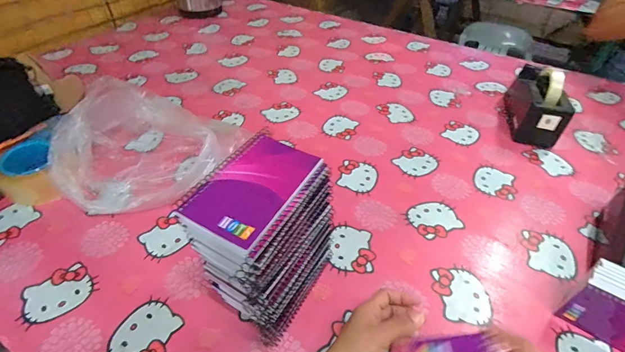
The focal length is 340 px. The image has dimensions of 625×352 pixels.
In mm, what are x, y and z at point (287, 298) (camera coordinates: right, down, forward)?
(-29, 143, 395)

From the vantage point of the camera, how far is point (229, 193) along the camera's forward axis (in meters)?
0.32

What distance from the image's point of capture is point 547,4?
1.61 meters

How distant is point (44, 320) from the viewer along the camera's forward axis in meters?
0.43

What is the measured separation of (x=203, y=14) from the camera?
1190 mm

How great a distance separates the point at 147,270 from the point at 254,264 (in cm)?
27.4

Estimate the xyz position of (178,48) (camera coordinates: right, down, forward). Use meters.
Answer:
(-0.401, -0.381, 1.011)

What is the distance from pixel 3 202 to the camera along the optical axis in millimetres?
541

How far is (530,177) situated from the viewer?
2.072 ft

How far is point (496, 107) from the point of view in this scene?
2.643 ft

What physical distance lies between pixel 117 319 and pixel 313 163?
32.5 cm

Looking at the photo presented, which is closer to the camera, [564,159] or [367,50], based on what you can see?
[564,159]

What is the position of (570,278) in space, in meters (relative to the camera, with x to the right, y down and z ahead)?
(0.369, 0.146, 0.484)

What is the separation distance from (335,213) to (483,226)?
0.24 metres

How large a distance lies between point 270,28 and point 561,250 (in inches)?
40.10

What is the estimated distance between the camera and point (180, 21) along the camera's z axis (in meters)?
1.22

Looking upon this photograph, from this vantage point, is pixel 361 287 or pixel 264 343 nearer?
pixel 264 343

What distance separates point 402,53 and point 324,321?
2.816 feet

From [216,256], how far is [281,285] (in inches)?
3.11

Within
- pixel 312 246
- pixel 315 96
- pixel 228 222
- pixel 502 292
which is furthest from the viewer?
pixel 315 96

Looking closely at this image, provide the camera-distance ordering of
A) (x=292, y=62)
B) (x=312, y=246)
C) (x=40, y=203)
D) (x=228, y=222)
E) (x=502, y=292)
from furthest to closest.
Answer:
(x=292, y=62) > (x=40, y=203) > (x=502, y=292) > (x=312, y=246) > (x=228, y=222)

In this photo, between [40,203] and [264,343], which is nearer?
[264,343]

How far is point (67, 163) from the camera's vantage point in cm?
54.5
